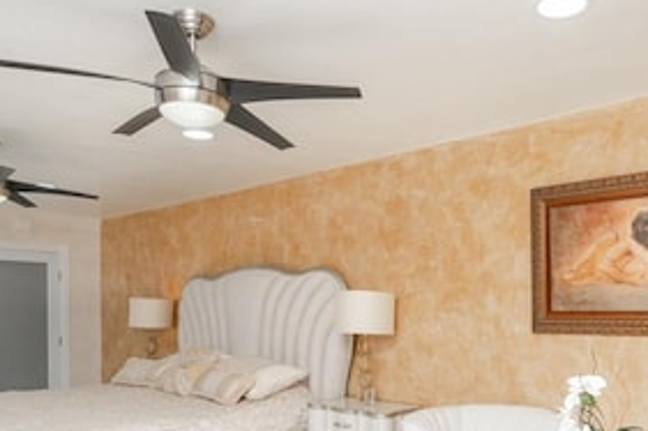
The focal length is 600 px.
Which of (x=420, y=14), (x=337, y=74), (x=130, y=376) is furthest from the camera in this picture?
(x=130, y=376)

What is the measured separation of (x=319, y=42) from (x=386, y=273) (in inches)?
78.2

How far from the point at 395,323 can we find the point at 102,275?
436cm

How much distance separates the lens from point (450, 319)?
376cm

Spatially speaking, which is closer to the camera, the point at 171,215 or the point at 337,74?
the point at 337,74

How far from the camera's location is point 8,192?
4.32 m

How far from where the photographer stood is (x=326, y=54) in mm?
2696

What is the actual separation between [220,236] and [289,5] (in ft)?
11.9

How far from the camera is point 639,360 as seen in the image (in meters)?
2.84

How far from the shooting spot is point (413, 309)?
398cm

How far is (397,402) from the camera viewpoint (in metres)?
3.99

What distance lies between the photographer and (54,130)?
401 centimetres

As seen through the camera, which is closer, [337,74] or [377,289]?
[337,74]

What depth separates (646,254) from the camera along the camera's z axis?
2875 mm

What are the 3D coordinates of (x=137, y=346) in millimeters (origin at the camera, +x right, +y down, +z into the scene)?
(-1947, 1464, 6595)

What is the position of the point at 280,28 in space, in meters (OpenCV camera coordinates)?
(-0.14, -0.69, 2.48)

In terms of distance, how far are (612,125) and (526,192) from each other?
0.59 m

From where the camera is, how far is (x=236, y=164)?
4737 mm

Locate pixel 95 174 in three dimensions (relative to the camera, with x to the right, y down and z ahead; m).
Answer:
(-1.75, -0.27, 5.14)

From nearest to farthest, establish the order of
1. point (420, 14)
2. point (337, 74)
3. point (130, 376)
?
point (420, 14), point (337, 74), point (130, 376)

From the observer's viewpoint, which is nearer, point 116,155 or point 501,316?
point 501,316

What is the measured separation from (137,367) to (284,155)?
2384mm

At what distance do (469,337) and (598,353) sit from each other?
85 cm
